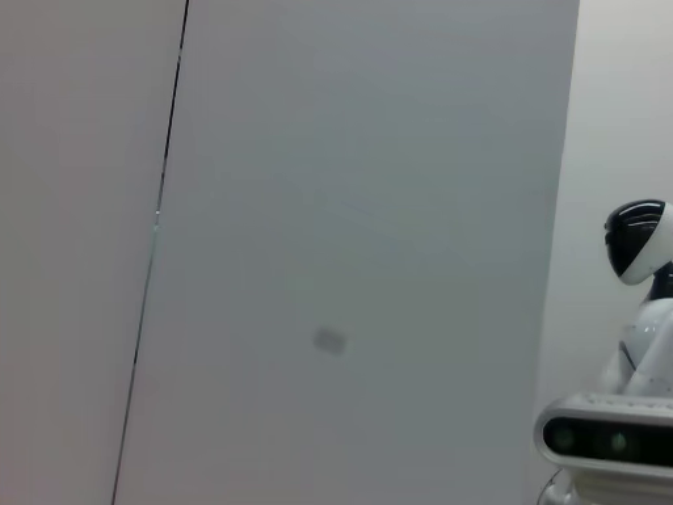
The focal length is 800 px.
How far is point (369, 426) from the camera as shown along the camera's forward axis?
0.779 meters

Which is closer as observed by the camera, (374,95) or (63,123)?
(63,123)

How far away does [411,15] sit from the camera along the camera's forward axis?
2.671 feet

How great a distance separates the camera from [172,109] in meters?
0.831

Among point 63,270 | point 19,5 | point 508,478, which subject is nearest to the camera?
point 19,5

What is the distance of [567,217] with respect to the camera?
2401 mm

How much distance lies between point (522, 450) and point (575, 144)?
72.03 inches

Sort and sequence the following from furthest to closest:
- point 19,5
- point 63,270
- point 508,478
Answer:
point 508,478
point 63,270
point 19,5

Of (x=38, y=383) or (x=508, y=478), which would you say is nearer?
(x=38, y=383)

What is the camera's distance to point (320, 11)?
0.824 metres

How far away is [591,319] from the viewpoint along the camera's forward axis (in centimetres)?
235.6

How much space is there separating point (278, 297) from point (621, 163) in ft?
6.211

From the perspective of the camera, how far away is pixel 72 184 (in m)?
0.657

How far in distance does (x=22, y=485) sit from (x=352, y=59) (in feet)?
1.643

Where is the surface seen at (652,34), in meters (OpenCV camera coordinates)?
(0.948, -0.655, 2.479)

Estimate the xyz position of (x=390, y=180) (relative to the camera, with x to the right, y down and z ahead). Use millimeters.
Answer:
(53, -72, 799)

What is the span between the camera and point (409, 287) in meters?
0.787

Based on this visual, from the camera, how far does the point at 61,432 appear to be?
67.8cm

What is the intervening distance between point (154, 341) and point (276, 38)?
336mm

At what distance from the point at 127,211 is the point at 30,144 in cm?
17.9

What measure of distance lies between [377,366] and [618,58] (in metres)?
1.994

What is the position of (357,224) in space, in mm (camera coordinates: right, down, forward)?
(21, -28, 799)

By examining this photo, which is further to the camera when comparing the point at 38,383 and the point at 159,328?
the point at 159,328
